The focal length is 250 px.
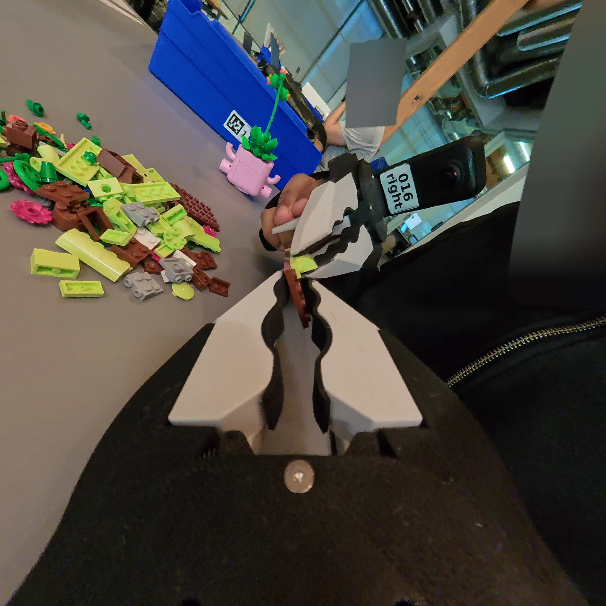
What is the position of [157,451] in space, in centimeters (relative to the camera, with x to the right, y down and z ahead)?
(-3.3, 3.4, 5.8)

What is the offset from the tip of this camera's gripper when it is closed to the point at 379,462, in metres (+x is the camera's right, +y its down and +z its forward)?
(0.016, 0.047, -0.100)

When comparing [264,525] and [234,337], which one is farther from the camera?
[234,337]

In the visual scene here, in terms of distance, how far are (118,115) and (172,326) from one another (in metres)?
0.237

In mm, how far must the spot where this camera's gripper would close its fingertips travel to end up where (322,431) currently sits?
127

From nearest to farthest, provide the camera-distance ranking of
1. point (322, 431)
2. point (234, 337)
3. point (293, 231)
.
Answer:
1. point (234, 337)
2. point (322, 431)
3. point (293, 231)

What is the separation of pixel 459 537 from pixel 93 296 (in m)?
0.170

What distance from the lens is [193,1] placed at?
16.30 inches

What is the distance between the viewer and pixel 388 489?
4.8 cm

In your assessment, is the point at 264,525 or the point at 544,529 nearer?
the point at 264,525

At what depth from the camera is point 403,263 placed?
364mm

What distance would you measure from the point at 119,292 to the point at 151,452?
121mm

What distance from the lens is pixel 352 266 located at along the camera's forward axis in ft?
0.582

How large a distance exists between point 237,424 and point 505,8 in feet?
11.154

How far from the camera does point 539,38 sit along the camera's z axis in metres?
2.022

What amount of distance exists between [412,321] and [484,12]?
3.157 m

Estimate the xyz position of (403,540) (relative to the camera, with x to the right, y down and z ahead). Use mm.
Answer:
(17, 40, 42)

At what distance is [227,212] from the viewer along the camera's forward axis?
0.295m

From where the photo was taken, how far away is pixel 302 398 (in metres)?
0.208

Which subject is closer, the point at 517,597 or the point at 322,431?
the point at 517,597

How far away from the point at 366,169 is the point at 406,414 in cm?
21.3

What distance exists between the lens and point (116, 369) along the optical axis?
123 mm

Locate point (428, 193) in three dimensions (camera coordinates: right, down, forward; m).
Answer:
(0.109, -0.095, 0.222)

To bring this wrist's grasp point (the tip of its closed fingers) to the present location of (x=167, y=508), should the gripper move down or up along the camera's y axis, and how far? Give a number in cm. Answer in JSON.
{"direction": "down", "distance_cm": 5.1}

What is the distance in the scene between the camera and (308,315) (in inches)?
5.24

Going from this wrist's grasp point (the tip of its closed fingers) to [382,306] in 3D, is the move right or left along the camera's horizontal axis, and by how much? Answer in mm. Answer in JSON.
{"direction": "right", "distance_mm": 96}

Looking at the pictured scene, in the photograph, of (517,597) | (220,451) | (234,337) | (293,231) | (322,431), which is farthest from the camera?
(293,231)
